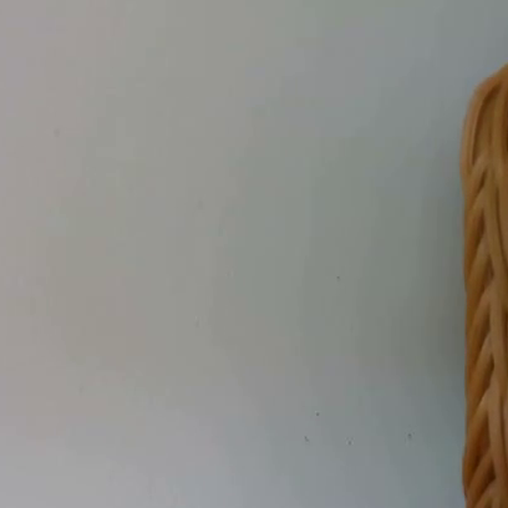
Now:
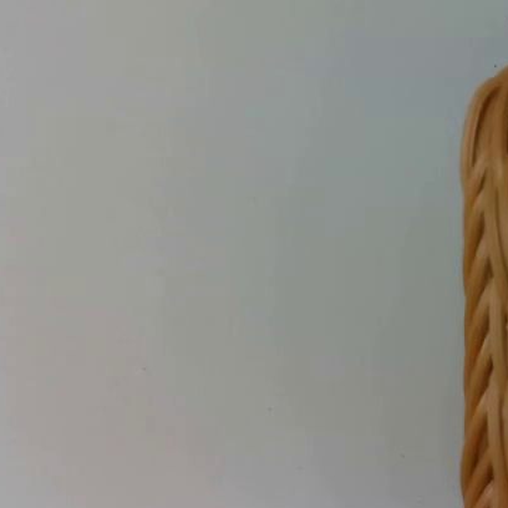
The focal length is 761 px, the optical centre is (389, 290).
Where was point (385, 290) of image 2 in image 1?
[328, 88]
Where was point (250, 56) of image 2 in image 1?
out of view
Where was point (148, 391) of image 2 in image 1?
[49, 160]
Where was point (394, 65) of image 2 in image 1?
out of view
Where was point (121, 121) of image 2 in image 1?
out of view
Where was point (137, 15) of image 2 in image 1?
out of view
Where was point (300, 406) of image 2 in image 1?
[226, 204]
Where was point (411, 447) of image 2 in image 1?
[341, 265]
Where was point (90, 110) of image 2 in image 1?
out of view
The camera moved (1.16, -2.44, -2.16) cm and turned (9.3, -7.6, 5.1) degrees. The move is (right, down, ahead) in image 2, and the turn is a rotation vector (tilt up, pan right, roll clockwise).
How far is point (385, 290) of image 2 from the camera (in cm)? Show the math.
Same point in image 1: (328, 88)
Lens distortion: small
With the camera's turn undone = (328, 88) rotated by (-9.3, 7.6, -5.1) degrees = (418, 218)
Disparity in y = 218 - 290 = -72 px
Pixels from centre = 218 - 290 = -72 px
Depth = (focal length × move down - pixels from centre × move ahead) / disparity = (761 × (-2.44) - (-72) × (-2.16)) / (-72) = (-1856.84 - 155.52) / (-72) = -2012.36 / (-72) = 27.9 cm
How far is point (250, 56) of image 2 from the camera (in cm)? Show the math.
Same point in image 1: out of view, so can't triangulate
Depth by eye ≈ 26.0 cm
